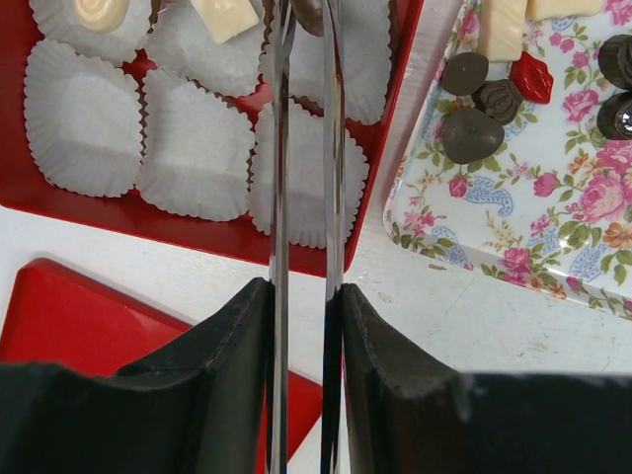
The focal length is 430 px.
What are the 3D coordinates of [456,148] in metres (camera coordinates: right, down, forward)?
(0.081, -0.051, 0.244)

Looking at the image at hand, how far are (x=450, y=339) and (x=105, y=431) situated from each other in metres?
0.31

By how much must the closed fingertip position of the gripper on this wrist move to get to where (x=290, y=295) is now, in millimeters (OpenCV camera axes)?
(-15, 24, 163)

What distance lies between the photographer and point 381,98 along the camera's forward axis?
0.24 metres

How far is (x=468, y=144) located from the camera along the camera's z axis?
0.24m

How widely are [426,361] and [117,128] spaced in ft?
0.84

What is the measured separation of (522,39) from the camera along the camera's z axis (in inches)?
9.37

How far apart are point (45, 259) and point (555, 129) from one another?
0.35m

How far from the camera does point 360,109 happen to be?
0.25 metres

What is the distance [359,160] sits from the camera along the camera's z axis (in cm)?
24.2

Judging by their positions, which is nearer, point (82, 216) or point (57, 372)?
point (57, 372)

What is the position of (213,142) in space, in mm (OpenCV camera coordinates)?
(-64, -59, 269)

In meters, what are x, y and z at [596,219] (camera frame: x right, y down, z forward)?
(0.183, -0.011, 0.274)

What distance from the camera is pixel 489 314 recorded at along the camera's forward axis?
30.8 centimetres

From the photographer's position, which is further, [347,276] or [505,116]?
[347,276]

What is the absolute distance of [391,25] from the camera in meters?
0.23

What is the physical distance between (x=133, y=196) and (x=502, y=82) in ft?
0.76

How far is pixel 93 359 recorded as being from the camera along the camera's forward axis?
1.115 feet

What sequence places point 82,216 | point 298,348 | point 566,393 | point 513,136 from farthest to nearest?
point 298,348 > point 513,136 > point 82,216 > point 566,393

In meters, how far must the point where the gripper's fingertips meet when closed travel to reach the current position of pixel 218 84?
0.15

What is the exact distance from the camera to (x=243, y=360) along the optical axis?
0.09 m

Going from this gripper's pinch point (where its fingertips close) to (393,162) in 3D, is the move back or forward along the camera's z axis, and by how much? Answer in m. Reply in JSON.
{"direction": "forward", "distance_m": 0.118}

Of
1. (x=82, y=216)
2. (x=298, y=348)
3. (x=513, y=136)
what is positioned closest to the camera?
(x=82, y=216)

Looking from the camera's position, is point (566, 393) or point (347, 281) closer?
point (566, 393)

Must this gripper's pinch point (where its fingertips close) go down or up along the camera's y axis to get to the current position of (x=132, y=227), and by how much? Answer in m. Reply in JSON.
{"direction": "up", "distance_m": 0.024}

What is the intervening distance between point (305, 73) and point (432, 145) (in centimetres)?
8.8

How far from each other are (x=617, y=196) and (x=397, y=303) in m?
0.16
